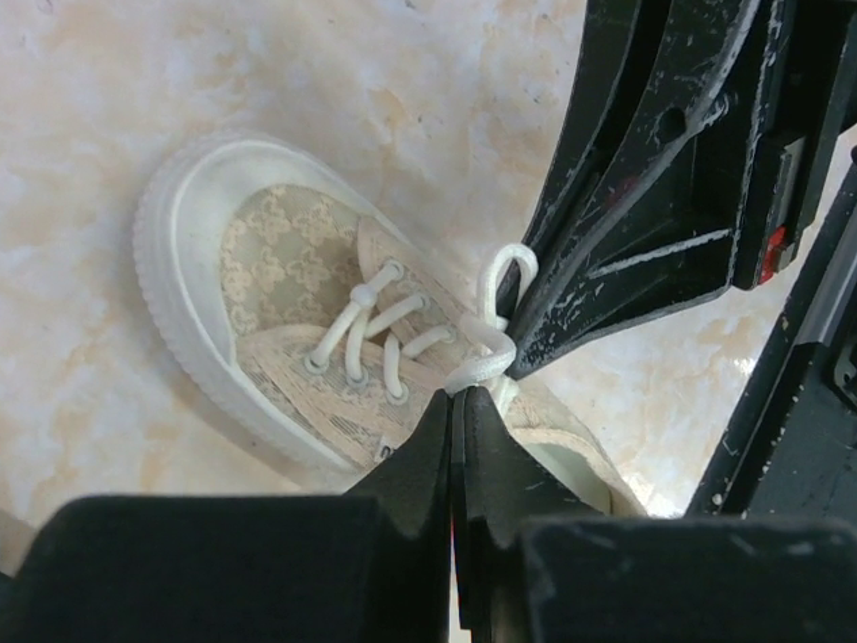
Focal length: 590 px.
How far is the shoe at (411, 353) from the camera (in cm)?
22.5
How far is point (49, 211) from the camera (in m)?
0.223
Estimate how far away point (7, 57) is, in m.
0.222
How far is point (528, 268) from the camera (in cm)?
16.6
